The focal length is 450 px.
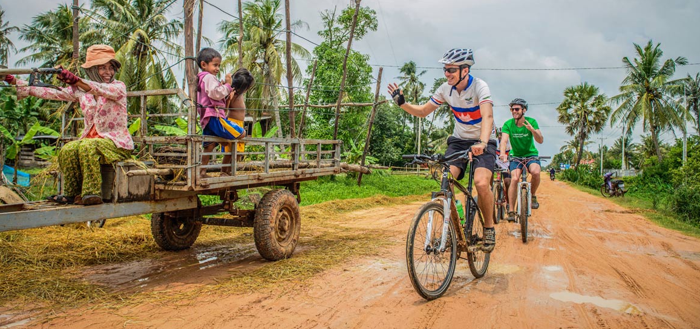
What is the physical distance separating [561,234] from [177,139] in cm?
653

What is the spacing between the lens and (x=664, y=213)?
11409 mm

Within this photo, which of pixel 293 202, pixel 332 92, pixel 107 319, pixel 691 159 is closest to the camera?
pixel 107 319

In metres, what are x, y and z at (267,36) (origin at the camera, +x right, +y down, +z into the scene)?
(-4.60, -7.15, 24.95)

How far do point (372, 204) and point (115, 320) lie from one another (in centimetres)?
973

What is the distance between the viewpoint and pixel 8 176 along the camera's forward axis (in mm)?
13364

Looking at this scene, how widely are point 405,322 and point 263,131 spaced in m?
29.4

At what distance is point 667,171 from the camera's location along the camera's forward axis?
22.8m

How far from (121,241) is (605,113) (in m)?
47.1

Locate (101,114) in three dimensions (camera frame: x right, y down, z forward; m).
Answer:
(-2.51, -0.50, 4.52)

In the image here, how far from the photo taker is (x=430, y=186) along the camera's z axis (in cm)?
2291

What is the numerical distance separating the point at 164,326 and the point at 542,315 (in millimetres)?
2968

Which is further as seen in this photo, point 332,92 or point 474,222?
point 332,92

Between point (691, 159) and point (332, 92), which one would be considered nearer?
point (691, 159)

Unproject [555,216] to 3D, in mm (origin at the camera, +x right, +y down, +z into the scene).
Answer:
(4887, 1233, 10608)

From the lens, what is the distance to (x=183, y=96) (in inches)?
226

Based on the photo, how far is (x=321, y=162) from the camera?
23.1 feet

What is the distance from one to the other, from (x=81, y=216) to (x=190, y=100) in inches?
92.8

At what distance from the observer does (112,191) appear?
422 cm

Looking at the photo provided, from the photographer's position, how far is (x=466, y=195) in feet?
14.7

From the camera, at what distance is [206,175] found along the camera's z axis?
5189mm

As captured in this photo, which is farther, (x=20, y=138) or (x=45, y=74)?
(x=20, y=138)

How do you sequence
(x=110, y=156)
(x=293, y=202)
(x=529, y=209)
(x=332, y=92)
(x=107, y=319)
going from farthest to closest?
(x=332, y=92), (x=529, y=209), (x=293, y=202), (x=110, y=156), (x=107, y=319)
